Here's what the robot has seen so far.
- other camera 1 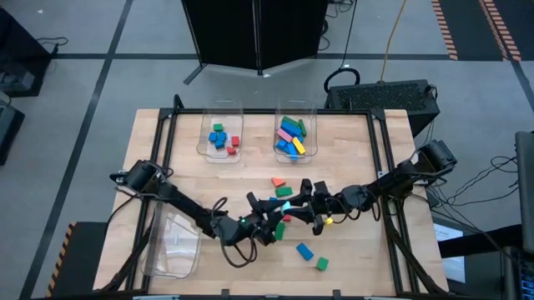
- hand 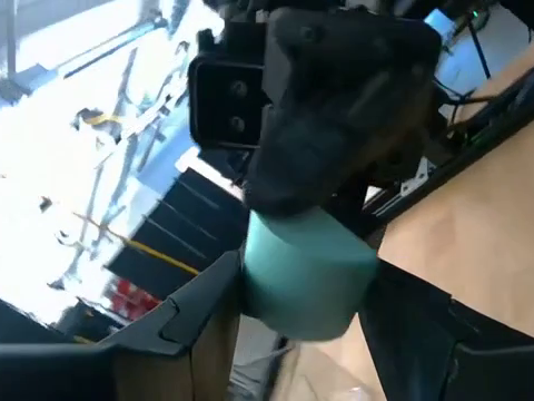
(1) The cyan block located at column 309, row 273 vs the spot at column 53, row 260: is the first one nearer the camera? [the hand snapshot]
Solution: yep
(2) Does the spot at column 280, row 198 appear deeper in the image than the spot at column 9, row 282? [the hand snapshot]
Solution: nope
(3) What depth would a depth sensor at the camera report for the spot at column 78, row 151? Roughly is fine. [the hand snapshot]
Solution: around 3.7 m
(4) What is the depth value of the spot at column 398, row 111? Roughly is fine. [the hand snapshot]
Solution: around 0.1 m
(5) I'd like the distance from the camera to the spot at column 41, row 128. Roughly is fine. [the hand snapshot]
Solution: around 3.4 m
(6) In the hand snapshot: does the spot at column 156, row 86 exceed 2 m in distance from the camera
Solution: yep
